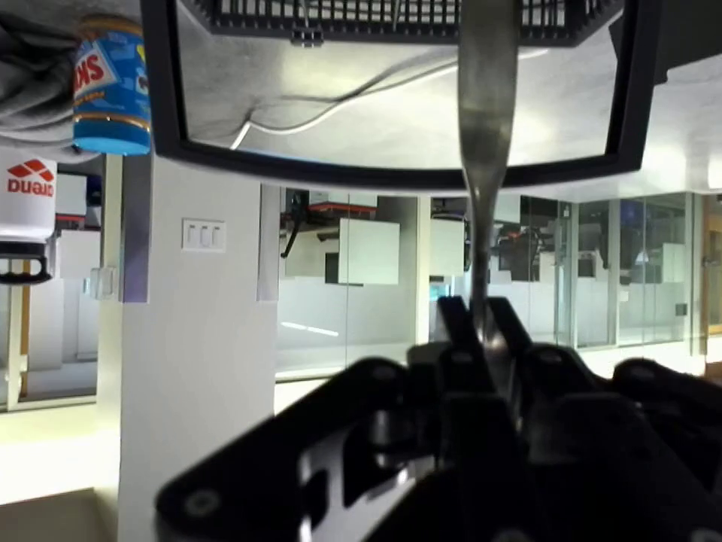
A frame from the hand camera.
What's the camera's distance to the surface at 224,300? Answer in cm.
Approximately 212.9 centimetres.
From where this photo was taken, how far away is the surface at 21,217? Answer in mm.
Approximately 785 millimetres.
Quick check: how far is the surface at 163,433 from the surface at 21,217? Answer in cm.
Approximately 144.7 centimetres.
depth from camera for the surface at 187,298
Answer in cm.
Approximately 205.7 centimetres.
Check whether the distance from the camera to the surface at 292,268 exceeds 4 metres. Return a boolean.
True
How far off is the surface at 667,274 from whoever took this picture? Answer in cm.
Approximately 489.2 centimetres.
